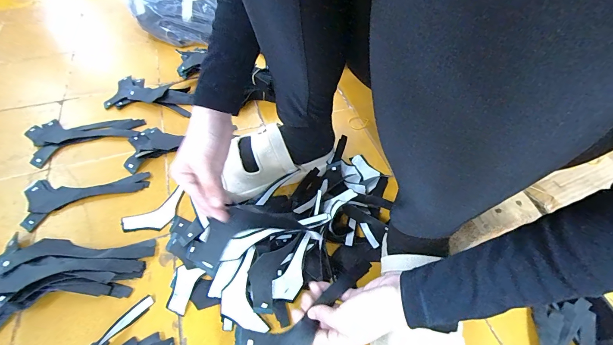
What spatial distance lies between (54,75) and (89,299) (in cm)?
60.4

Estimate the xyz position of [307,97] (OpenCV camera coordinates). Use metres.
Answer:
(0.001, -0.092, 0.360)

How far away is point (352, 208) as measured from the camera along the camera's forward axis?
0.505 m

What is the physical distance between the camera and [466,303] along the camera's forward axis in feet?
0.830

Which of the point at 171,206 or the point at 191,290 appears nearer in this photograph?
the point at 191,290

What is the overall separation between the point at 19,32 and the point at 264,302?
99.8 cm

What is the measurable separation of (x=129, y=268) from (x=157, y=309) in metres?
0.073

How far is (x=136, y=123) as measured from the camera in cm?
60.9

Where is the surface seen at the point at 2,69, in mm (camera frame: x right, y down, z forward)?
(-758, -258, 738)

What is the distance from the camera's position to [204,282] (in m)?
0.427

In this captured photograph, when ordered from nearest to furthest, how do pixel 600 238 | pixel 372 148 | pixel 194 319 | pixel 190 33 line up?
pixel 600 238 → pixel 194 319 → pixel 372 148 → pixel 190 33

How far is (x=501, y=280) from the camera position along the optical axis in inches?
9.69

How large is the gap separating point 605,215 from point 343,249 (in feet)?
0.998

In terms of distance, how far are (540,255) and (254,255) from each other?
32.9 cm

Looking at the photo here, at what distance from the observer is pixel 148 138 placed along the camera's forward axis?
1.936ft

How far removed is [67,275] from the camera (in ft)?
1.316

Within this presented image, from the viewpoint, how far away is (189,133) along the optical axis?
353mm

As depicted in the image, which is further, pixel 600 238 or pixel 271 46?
pixel 271 46

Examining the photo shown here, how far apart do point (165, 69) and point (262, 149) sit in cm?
44.2

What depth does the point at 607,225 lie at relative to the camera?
223mm

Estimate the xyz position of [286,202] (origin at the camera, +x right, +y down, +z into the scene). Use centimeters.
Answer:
(-3.5, 5.2, 51.6)

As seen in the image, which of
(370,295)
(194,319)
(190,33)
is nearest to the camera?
(370,295)

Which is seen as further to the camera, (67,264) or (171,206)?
(171,206)
